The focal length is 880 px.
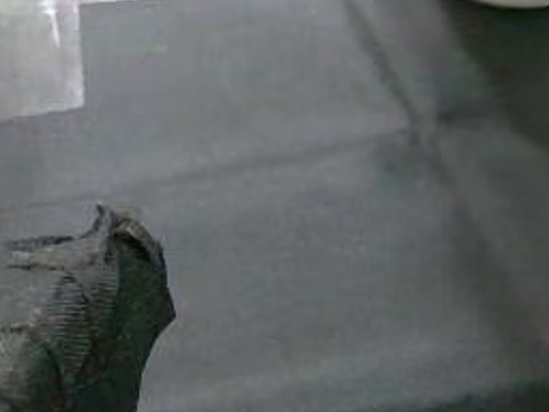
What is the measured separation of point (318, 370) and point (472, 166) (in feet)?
0.222

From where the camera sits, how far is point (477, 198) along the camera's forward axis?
0.199 meters

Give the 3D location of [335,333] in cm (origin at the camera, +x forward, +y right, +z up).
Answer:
(17.4, 1.3, -2.5)

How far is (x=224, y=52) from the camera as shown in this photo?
0.763 ft

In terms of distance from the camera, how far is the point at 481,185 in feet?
0.661

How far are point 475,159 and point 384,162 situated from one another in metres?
0.022

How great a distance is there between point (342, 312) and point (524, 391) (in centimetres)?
3.9

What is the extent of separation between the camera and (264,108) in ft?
0.717

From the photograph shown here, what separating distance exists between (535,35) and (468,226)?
0.252 feet

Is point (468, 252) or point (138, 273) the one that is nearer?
point (138, 273)

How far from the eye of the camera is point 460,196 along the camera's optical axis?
19.9 centimetres

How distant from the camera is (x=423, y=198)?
19.9 cm

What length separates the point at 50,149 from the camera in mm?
207

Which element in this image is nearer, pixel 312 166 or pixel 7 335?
pixel 7 335

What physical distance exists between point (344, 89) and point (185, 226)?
0.060 m

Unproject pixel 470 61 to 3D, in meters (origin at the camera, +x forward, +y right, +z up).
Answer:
(0.232, 0.054, 0.039)

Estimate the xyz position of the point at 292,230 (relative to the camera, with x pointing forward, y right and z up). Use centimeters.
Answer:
(19.2, 0.5, -0.5)

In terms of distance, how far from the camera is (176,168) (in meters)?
0.203

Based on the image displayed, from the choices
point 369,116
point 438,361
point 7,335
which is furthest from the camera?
point 369,116

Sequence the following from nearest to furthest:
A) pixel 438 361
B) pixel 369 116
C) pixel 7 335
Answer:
pixel 7 335 < pixel 438 361 < pixel 369 116

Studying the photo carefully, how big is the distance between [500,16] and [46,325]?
0.659ft

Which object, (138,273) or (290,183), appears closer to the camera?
(138,273)

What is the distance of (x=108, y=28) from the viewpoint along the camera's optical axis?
23.8cm
